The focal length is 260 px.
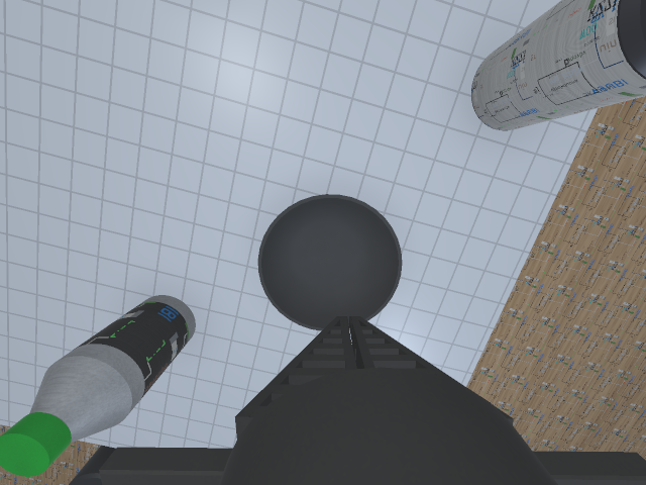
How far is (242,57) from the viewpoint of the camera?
218 mm

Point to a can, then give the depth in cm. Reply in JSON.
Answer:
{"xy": [564, 65], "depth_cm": 13.9}

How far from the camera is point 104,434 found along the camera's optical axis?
0.310 metres

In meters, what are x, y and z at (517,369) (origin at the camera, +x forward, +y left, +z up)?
(1.197, -0.882, -0.575)

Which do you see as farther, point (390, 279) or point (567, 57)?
point (390, 279)

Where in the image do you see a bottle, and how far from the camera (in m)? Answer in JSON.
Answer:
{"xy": [98, 383], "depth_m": 0.171}

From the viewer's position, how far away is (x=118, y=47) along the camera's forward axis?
8.53 inches

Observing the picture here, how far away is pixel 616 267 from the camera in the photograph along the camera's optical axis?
42.62 inches

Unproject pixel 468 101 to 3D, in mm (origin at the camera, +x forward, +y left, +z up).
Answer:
(226, -125, 121)

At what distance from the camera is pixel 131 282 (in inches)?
10.44

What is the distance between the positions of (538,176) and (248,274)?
28.7cm

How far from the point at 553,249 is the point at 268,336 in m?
1.263

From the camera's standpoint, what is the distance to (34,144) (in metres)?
0.234

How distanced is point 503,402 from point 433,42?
1.568 metres

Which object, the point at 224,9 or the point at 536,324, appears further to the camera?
the point at 536,324

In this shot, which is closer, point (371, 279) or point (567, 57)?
point (567, 57)

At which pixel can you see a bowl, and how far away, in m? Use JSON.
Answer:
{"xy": [329, 261], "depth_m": 0.256}

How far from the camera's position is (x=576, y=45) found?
13.0cm

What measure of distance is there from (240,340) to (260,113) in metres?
0.224

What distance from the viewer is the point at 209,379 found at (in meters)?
0.292
